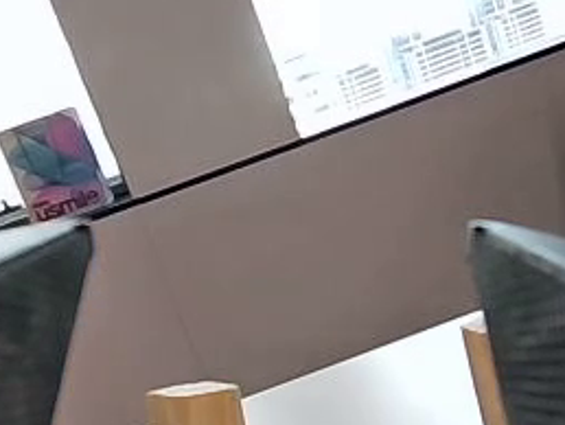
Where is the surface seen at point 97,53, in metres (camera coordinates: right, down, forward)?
(-0.465, -0.399, 1.656)

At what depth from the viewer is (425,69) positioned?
73.58 inches

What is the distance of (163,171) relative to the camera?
172.4cm

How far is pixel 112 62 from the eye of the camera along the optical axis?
1.662 m

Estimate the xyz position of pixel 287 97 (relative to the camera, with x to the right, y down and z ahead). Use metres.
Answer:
(0.013, -0.300, 1.732)

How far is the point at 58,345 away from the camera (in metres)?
0.089

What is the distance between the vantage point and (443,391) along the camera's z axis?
0.739 m

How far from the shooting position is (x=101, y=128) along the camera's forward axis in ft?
5.559

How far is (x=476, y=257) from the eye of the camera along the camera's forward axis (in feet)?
0.331

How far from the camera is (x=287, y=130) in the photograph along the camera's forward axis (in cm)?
174.0

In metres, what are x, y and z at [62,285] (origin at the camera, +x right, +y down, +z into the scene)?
(-0.030, 0.010, 0.089)

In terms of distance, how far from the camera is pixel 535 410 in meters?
0.084
